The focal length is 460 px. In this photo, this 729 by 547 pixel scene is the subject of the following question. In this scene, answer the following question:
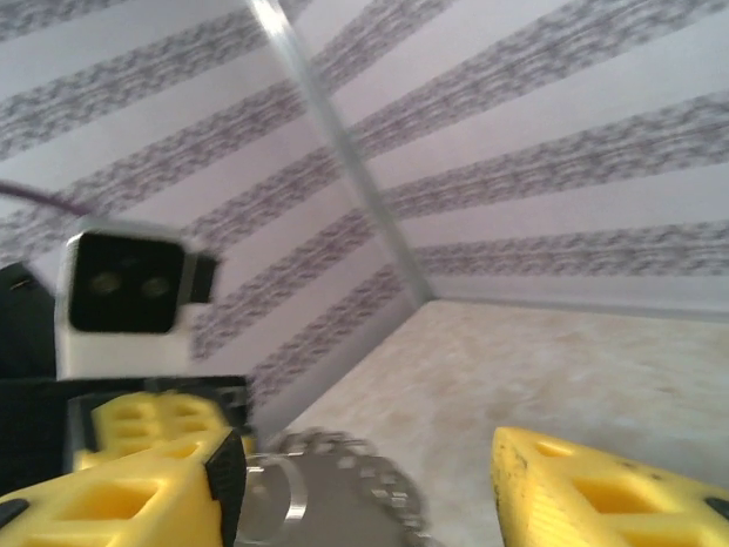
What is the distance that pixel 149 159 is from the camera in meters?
0.731

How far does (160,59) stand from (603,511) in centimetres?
85.1

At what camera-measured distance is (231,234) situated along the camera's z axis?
79.9cm

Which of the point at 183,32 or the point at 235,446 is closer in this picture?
the point at 235,446

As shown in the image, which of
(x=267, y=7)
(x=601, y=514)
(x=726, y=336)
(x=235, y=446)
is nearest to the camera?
(x=601, y=514)

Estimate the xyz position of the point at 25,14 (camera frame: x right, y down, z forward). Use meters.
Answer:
(-0.479, -0.365, 0.648)

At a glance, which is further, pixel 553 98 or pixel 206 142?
pixel 206 142

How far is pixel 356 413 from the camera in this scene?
71.5 cm

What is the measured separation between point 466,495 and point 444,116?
0.508 metres

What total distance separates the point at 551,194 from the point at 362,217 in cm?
40.0

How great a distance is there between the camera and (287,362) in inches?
33.43

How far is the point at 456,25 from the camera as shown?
1.905 ft

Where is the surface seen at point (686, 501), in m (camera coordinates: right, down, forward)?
(0.044, 0.031, 0.062)

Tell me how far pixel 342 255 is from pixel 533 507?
0.840 meters

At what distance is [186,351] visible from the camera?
20.3cm

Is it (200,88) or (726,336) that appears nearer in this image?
(726,336)

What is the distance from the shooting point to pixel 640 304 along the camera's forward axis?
1.978 ft

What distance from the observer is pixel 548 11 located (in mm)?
488

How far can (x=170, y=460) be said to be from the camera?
76 millimetres

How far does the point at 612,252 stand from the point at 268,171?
0.569 metres

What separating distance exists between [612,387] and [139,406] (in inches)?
19.38

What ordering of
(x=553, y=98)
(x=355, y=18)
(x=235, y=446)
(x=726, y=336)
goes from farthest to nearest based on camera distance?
(x=355, y=18), (x=553, y=98), (x=726, y=336), (x=235, y=446)

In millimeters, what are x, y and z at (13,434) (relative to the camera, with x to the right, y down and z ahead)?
(-121, 56, 157)
